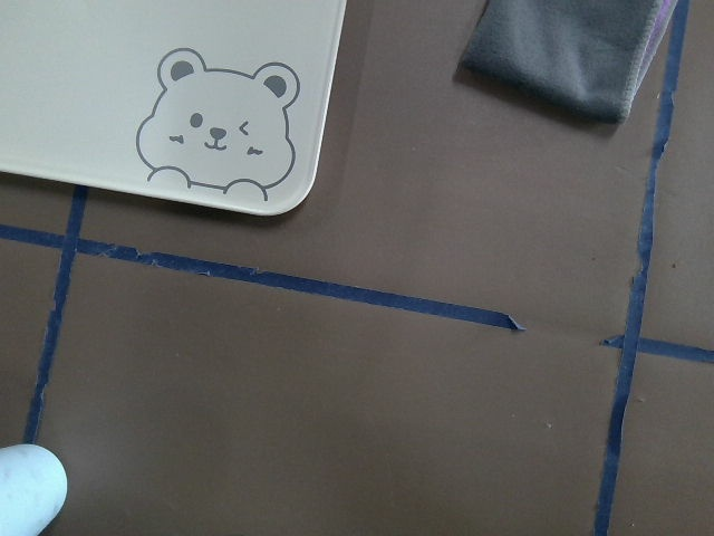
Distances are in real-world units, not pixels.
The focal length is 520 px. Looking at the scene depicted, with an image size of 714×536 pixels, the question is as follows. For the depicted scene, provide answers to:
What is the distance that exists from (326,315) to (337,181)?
9.4 cm

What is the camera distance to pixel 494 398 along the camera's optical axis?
0.353 metres

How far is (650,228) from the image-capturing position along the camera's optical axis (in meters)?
0.357

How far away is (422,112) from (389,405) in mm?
206

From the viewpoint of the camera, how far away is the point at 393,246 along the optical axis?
0.360 metres

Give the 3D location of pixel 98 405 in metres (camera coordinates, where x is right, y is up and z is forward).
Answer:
(-0.180, -0.097, 0.356)

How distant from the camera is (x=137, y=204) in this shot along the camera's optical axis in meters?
0.364

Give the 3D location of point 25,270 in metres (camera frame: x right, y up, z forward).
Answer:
(-0.235, -0.003, 0.363)

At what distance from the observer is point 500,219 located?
360 mm

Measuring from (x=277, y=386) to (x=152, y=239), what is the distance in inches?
5.33

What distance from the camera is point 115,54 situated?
370mm

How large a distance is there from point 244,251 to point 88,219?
0.372 feet

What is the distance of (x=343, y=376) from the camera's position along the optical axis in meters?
0.355

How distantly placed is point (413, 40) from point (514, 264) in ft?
0.571

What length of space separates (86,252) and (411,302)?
0.231 metres

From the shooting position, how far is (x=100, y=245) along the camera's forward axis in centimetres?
36.3

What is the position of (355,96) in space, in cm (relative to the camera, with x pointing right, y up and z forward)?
(-0.2, 12.0, 36.6)

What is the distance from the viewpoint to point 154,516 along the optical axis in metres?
0.351
